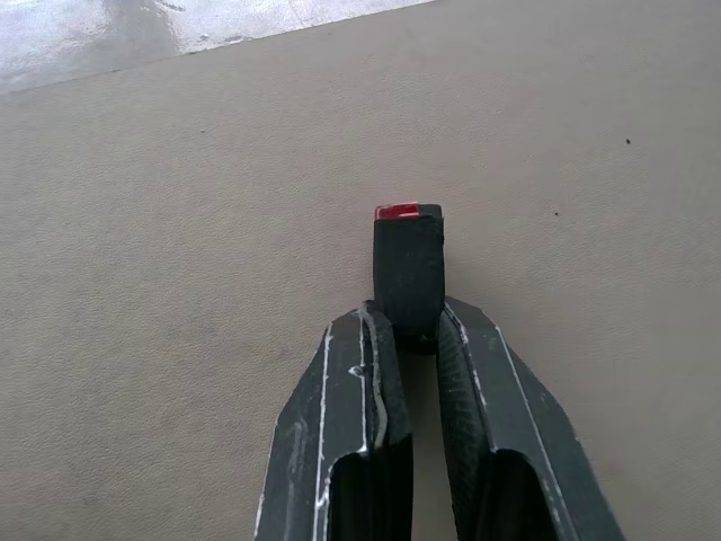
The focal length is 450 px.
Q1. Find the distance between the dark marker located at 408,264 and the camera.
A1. Roughly 0.094 m

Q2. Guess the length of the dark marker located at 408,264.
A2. Roughly 0.032 m

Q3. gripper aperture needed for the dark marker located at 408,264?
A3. Roughly 0.015 m

